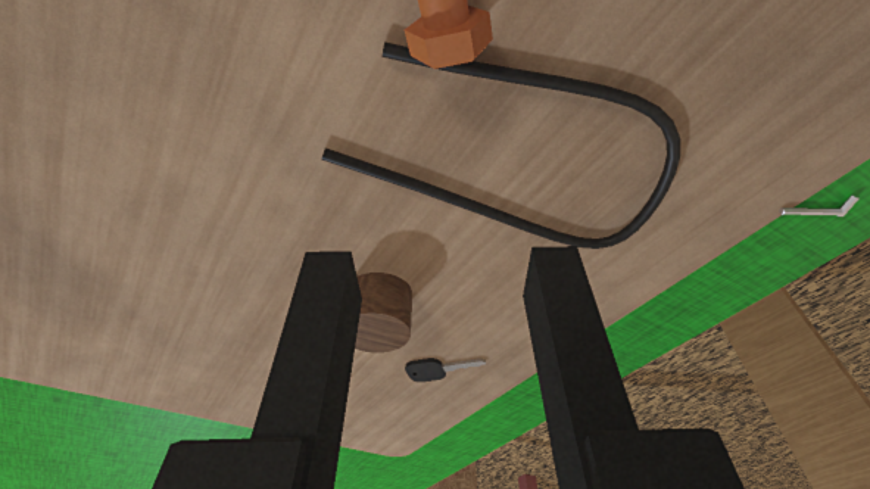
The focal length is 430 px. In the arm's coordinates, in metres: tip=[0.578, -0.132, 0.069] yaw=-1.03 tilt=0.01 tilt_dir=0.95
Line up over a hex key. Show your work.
Hex key: at (822, 211)
Where the gripper would land: (439, 111)
Gap right in the image ≈ 0.192 m
Gap up in the image ≈ -0.058 m
Image right, in the arm's axes = (cos(yaw), sin(yaw)) = (cos(-1.03), sin(-1.03)) = (0.515, -0.857)
Image up, in the arm's axes = (-sin(yaw), cos(yaw)) = (0.857, 0.515)
Move = gap right * image right + gap up * image up = 0.192 * (0.515, -0.857) + (-0.058) * (0.857, 0.515) = (0.049, -0.194) m
Goal = tip + move = (0.578, -0.132) + (0.049, -0.194) = (0.627, -0.326) m
Length of the move = sqrt(0.049^2 + (-0.194)^2) = 0.200 m
Lined up already (within 0.02 m)? 0.200 >= 0.02, so no
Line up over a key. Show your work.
Key: at (436, 368)
Where the gripper would land: (439, 111)
Gap right in the image ≈ -0.005 m
Gap up in the image ≈ -0.208 m
Image right, in the arm's axes = (cos(yaw), sin(yaw)) = (cos(-1.03), sin(-1.03)) = (0.515, -0.857)
Image up, in the arm's axes = (-sin(yaw), cos(yaw)) = (0.857, 0.515)
Move = gap right * image right + gap up * image up = -0.005 * (0.515, -0.857) + (-0.208) * (0.857, 0.515) = (-0.181, -0.103) m
Goal = tip + move = (0.578, -0.132) + (-0.181, -0.103) = (0.397, -0.235) m
Length of the move = sqrt((-0.181)^2 + (-0.103)^2) = 0.208 m
Lined up already (within 0.02 m)? 0.208 >= 0.02, so no
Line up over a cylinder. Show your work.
Cylinder: at (383, 312)
Where the gripper would land: (439, 111)
Gap right in the image ≈ -0.031 m
Gap up in the image ≈ -0.104 m
Image right, in the arm's axes = (cos(yaw), sin(yaw)) = (cos(-1.03), sin(-1.03)) = (0.515, -0.857)
Image up, in the arm's axes = (-sin(yaw), cos(yaw)) = (0.857, 0.515)
Move = gap right * image right + gap up * image up = -0.031 * (0.515, -0.857) + (-0.104) * (0.857, 0.515) = (-0.105, -0.027) m
Goal = tip + move = (0.578, -0.132) + (-0.105, -0.027) = (0.473, -0.159) m
Length of the move = sqrt((-0.105)^2 + (-0.027)^2) = 0.108 m
Lined up already (within 0.02 m)? 0.108 >= 0.02, so no
